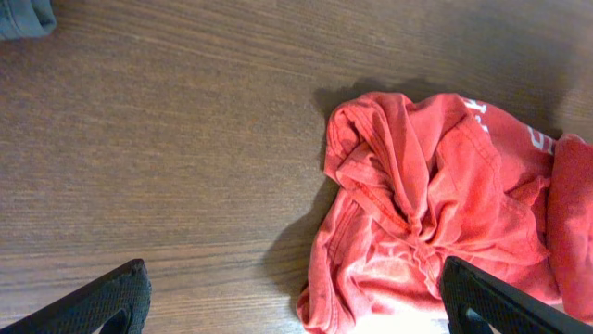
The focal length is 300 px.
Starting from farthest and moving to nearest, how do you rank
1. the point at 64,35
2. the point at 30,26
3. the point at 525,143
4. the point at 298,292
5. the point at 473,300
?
1. the point at 525,143
2. the point at 298,292
3. the point at 64,35
4. the point at 30,26
5. the point at 473,300

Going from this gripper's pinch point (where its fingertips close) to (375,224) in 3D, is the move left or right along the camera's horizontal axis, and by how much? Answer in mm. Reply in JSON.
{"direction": "right", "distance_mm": 65}

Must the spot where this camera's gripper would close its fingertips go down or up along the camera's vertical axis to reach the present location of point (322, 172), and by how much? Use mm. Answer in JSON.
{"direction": "up", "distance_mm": 30}

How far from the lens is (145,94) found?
207 mm

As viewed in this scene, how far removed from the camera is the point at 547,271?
330 mm

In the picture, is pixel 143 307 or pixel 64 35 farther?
pixel 64 35

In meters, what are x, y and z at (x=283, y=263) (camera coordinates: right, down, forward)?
(-0.010, 0.076, 0.241)

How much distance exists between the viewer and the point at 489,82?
331 mm

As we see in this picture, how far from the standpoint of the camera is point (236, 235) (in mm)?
228

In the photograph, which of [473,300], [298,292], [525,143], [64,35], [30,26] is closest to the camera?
[473,300]

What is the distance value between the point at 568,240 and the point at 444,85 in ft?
0.696

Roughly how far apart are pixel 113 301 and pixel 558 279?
0.424 metres

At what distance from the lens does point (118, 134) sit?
7.88 inches

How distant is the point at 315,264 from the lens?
22.8 centimetres

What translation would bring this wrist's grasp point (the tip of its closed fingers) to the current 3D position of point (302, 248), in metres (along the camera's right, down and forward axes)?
(0.006, 0.032, 0.152)

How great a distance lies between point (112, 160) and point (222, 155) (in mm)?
72

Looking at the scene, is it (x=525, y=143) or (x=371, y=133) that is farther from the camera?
(x=525, y=143)

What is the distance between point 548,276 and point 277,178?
0.328 metres

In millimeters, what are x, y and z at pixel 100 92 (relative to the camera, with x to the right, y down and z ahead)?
(-130, -50, 197)

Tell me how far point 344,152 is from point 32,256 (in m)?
0.223

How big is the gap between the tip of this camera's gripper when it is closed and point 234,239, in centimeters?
14.1

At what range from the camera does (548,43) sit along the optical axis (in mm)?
371

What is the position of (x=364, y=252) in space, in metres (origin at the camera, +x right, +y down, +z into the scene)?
(0.052, 0.066, 0.232)

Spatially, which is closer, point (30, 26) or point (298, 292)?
point (30, 26)

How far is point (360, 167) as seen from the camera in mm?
241

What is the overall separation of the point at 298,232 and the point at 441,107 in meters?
0.170

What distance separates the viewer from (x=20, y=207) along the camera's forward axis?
0.181 metres
